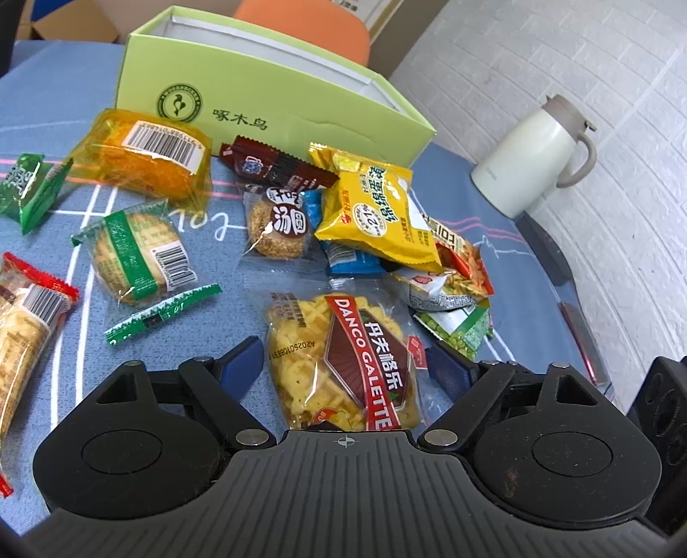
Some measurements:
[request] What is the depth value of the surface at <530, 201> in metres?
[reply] 0.551
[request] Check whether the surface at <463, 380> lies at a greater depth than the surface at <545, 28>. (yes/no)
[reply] No.
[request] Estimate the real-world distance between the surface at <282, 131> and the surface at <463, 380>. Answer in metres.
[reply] 0.228
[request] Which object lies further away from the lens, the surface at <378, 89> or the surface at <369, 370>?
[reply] surface at <378, 89>
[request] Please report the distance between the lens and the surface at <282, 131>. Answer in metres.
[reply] 0.244
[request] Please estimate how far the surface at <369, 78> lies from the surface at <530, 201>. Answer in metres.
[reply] 0.393
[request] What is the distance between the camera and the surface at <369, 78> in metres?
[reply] 0.371
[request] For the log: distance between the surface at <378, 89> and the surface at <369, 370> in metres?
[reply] 0.354
